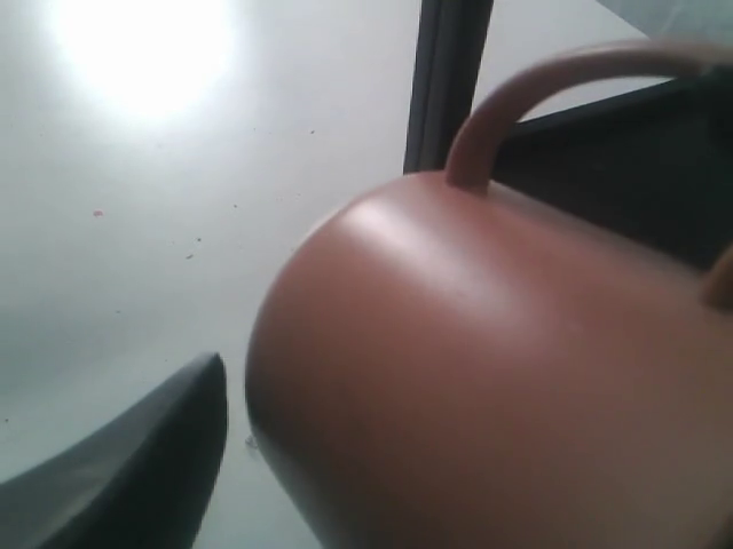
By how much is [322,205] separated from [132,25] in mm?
329

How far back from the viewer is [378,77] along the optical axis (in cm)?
52.0

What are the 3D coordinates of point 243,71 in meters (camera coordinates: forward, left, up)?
(0.530, 0.114, 0.167)

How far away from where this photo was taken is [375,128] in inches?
18.65

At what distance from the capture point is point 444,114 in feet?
0.609

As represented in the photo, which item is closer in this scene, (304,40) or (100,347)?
(100,347)

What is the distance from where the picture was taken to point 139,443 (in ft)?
0.272

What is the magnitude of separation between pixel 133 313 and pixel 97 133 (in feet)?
0.638

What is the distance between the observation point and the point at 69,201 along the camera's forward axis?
1.405ft

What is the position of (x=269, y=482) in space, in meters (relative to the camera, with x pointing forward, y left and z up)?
(0.300, 0.050, -0.123)

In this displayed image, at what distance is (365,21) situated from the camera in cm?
58.0

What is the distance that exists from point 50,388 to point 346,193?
0.755 ft

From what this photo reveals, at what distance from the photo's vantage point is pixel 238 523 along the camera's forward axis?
0.288 meters

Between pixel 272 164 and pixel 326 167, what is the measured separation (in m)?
0.044

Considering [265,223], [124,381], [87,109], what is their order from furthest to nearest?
[87,109]
[265,223]
[124,381]

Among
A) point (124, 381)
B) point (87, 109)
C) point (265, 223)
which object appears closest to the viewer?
point (124, 381)

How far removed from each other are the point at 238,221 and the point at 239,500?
0.194m

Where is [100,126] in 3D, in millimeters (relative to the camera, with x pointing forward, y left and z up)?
(483, 225, 105)

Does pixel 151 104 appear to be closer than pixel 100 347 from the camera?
No

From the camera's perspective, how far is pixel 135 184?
43.9 centimetres

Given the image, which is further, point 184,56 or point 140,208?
point 184,56

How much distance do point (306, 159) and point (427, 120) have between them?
0.890ft

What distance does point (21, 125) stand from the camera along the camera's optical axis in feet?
1.597
